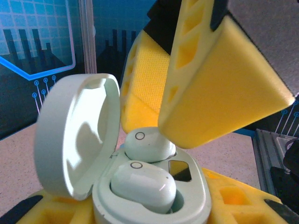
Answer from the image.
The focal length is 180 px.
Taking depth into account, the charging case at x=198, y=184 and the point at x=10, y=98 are 67.2 cm apart.
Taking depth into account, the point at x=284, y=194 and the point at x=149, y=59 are 46.8 cm apart.
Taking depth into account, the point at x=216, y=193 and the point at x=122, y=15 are 75.8 cm apart.
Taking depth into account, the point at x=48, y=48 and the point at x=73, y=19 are 16.5 cm apart.
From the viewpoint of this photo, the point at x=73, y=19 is 70.6 cm away.
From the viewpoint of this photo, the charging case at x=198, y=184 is 6.6 cm away.
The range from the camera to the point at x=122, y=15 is 69.5 cm.
